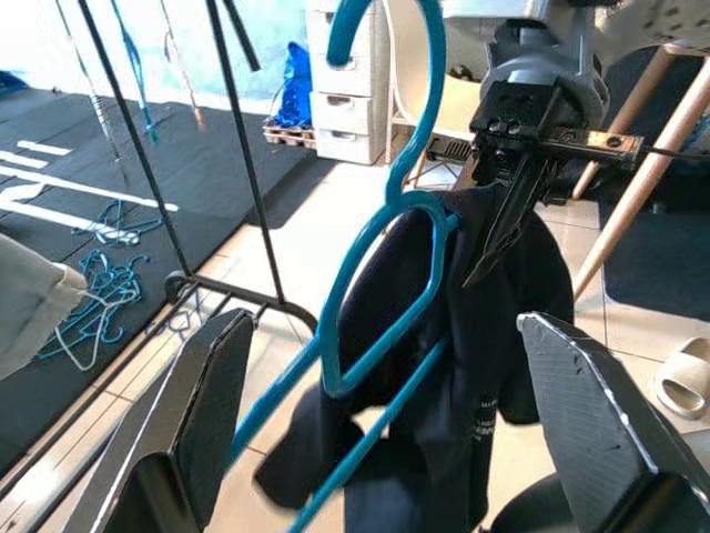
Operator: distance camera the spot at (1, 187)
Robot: roughly 161.5 centimetres
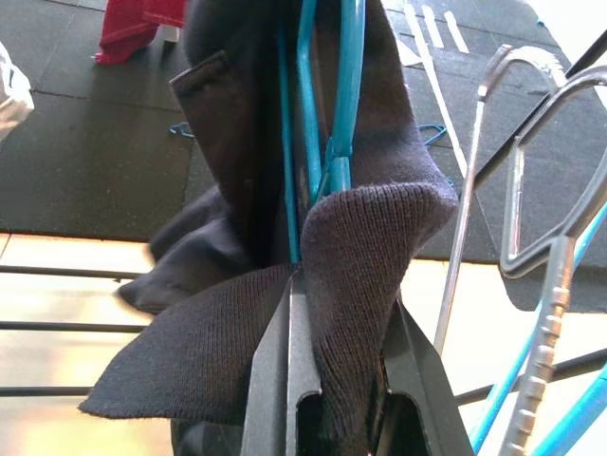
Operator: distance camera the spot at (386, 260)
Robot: roughly 6.7 centimetres
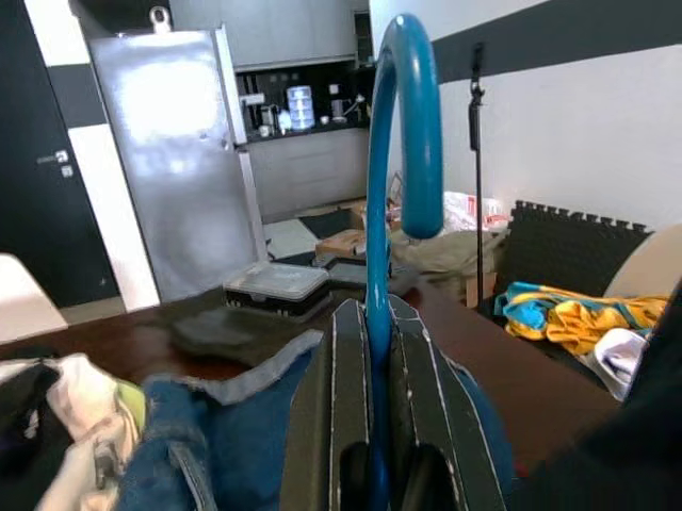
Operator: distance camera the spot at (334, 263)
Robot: roughly 75.4 centimetres
